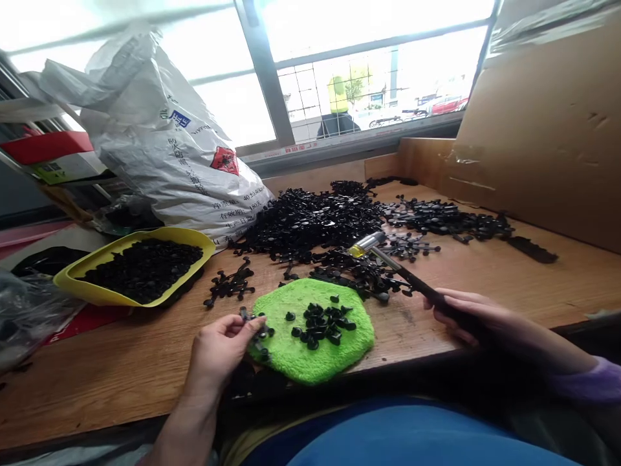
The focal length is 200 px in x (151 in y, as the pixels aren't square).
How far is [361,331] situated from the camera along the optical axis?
0.925 feet

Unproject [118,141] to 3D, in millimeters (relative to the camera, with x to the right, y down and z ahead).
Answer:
(-468, -296, 462)

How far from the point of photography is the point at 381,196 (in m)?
0.74

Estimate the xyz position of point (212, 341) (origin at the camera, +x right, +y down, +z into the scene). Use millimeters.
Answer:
(-127, 185, 250)

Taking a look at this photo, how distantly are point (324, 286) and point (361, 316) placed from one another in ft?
0.29

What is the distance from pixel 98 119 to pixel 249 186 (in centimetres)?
38.3

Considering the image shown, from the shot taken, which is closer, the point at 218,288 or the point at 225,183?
the point at 218,288

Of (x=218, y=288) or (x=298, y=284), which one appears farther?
(x=218, y=288)

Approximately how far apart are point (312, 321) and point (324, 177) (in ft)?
2.47

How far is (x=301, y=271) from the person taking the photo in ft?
1.51

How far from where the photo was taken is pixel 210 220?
525mm

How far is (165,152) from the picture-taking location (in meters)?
0.45

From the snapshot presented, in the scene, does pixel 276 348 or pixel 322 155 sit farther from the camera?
pixel 322 155

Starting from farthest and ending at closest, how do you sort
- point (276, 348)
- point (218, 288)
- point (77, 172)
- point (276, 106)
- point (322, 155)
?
point (322, 155)
point (276, 106)
point (77, 172)
point (218, 288)
point (276, 348)

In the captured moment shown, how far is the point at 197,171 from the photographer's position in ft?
1.59

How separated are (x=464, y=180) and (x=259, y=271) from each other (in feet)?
2.17

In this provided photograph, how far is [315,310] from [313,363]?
0.281ft

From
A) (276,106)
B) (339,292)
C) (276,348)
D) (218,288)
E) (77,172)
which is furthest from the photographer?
(276,106)

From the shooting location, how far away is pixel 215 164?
0.52 meters

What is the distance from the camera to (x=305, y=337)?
11.09 inches

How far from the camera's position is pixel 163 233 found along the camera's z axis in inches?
21.08

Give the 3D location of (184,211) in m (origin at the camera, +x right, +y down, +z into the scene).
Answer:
(-0.326, -0.074, 0.500)

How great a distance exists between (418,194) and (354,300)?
0.57 metres
